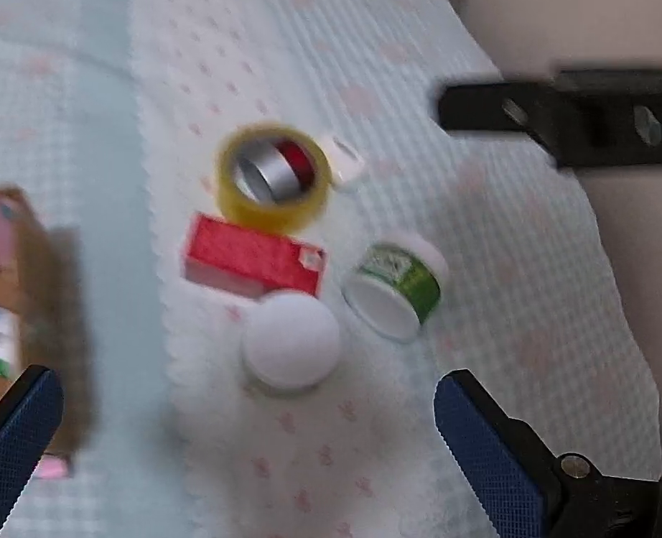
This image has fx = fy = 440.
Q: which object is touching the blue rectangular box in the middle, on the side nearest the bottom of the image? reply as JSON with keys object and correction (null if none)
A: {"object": "round white lid-like object", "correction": "the rectangular box is red, not blue"}
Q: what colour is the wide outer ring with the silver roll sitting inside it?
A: translucent yellow
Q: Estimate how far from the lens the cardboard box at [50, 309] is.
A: 292 millimetres
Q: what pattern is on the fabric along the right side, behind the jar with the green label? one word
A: checkered
